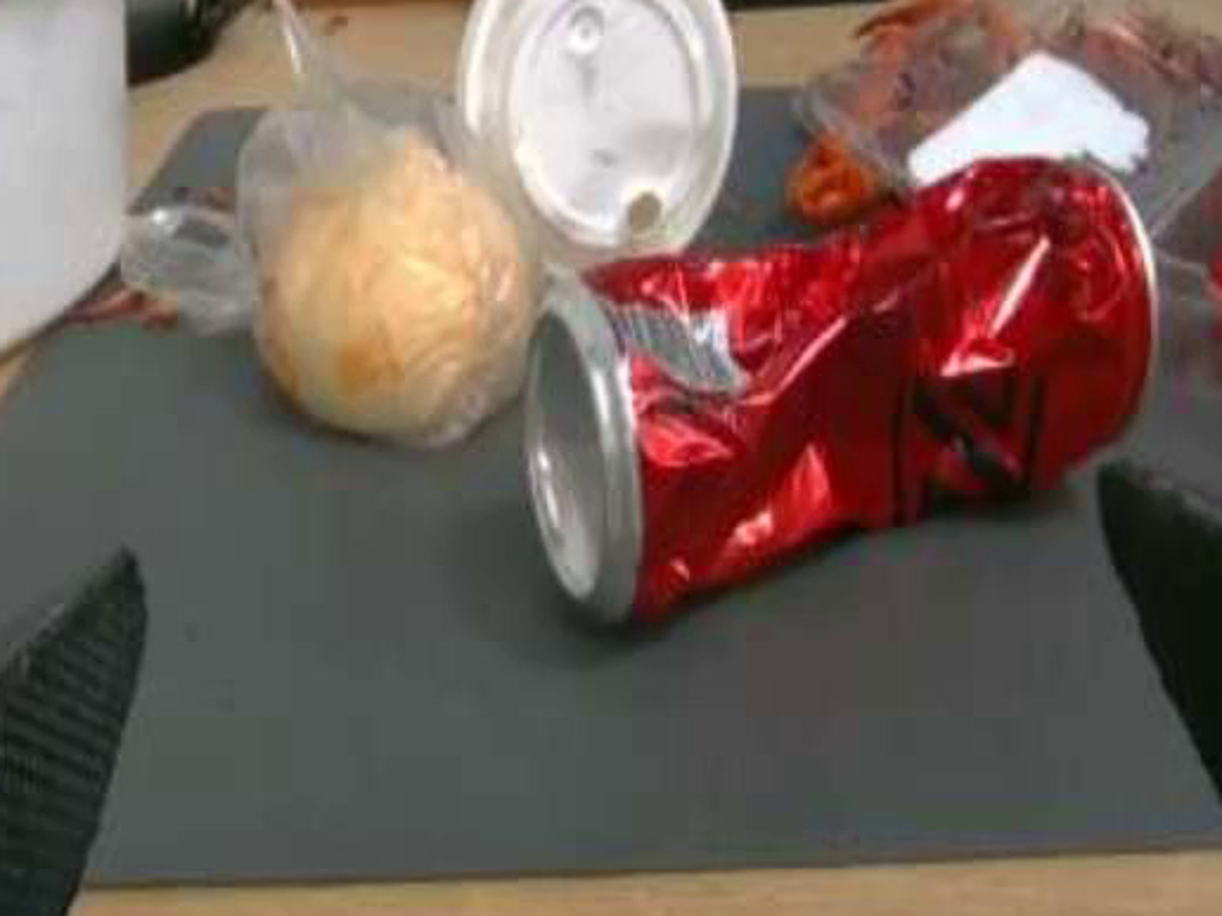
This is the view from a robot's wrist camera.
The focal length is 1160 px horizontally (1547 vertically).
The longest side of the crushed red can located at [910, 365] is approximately 13.9 cm.
